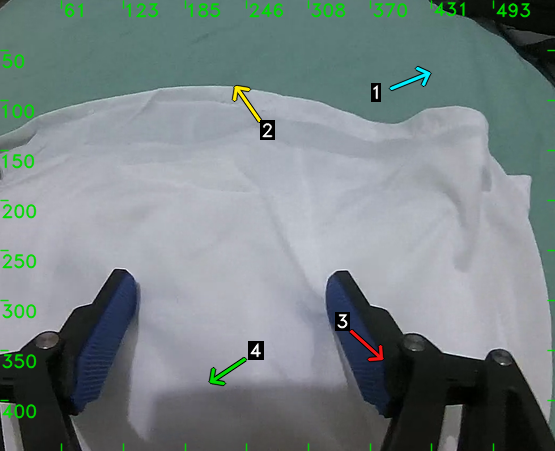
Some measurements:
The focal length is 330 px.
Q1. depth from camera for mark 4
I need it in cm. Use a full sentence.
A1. The photo places mark 4 at a depth of 10.8 cm.

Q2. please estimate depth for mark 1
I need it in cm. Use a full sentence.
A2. The estimated depth of mark 1 from the camera is 21.1 cm.

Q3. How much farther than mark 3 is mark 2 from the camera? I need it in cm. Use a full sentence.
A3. How much farther mark 2 is than mark 3 from the camera: 12.0 cm.

